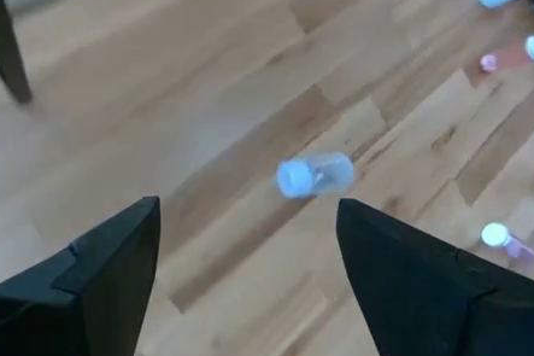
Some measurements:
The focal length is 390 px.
Slicing the image top to bottom at a point between the pink bottle at pixel <498, 238> and the round white cap at pixel <294, 170>, would the round white cap at pixel <294, 170> be in the right or left half?
1) right 2) left
=> 2
Seen from the camera, which direction should I sweep my arm to get from the pink bottle at pixel <498, 238> over to the round white cap at pixel <294, 170>: left or right?
1) left 2) right
=> 1
